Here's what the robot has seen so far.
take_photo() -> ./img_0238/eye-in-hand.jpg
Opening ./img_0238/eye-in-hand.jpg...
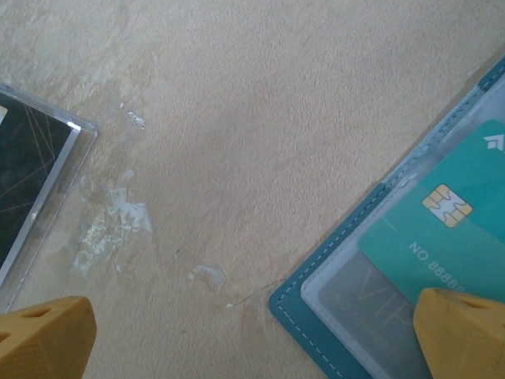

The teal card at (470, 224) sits 3.7 inches from the camera.
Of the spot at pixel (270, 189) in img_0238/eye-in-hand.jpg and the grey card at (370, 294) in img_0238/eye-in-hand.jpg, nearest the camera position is the grey card at (370, 294) in img_0238/eye-in-hand.jpg.
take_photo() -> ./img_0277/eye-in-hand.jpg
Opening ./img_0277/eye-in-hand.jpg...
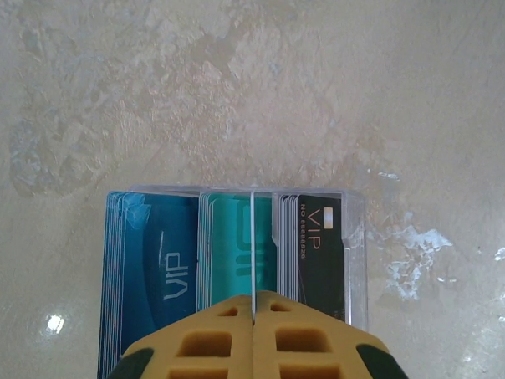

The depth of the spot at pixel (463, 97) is 7.7 inches.
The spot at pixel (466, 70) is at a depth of 7.8 inches.
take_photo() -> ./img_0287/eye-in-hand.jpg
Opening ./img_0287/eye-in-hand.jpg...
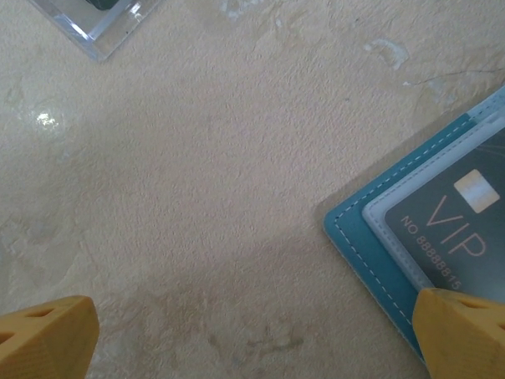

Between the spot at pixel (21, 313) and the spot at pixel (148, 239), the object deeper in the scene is the spot at pixel (148, 239).
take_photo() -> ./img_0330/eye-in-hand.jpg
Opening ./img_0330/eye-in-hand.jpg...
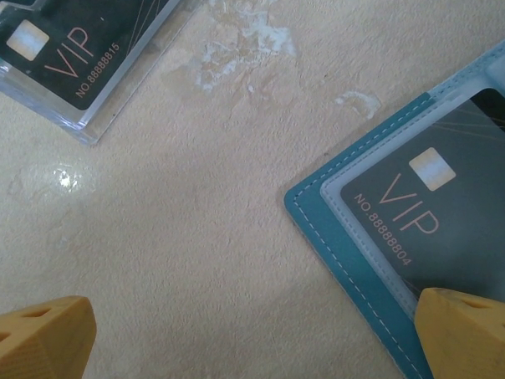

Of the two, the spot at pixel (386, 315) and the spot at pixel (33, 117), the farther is the spot at pixel (33, 117).
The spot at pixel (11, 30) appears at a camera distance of 4.1 inches.
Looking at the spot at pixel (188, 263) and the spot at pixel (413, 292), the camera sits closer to the spot at pixel (413, 292).
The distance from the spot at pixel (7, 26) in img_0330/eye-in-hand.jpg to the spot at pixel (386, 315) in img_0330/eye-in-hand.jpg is 5.8 inches.
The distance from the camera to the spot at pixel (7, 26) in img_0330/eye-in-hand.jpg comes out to 4.0 inches.
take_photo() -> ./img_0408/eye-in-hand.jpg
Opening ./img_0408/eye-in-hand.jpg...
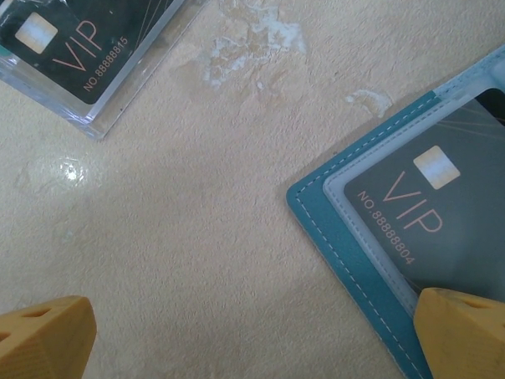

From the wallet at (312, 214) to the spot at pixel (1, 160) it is 5.4 inches.
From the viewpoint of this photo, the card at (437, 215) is 3.8 inches away.
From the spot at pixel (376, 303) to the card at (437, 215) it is 1.2 inches.
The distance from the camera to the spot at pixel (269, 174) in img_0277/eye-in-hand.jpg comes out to 8.1 inches.
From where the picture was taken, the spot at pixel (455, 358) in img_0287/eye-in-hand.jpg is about 3.0 inches away.
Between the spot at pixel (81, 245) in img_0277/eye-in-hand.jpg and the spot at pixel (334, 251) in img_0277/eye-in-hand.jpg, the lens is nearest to the spot at pixel (334, 251) in img_0277/eye-in-hand.jpg.
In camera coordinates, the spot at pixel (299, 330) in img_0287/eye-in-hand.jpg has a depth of 4.2 inches.
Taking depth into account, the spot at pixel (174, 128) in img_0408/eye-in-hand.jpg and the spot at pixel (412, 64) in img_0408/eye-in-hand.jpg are 3.5 inches apart.
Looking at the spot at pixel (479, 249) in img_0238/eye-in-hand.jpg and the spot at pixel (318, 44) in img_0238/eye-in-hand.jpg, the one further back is the spot at pixel (318, 44) in img_0238/eye-in-hand.jpg.
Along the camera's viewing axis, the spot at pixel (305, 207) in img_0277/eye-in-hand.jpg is 6.1 inches out.
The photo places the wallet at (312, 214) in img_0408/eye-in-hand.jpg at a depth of 4.2 inches.
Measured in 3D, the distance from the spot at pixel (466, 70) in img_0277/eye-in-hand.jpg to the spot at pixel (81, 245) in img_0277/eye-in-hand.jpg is 10.6 inches.
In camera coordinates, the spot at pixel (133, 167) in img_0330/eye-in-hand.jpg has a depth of 5.1 inches.
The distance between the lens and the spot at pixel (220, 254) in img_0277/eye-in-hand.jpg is 5.7 inches.
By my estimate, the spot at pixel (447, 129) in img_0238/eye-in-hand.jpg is 4.1 inches from the camera.
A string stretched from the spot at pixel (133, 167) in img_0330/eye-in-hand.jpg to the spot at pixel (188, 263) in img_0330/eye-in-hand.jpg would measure 1.7 inches.
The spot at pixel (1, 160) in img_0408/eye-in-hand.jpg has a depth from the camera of 5.6 inches.
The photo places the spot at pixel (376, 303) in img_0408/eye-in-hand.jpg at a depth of 3.8 inches.
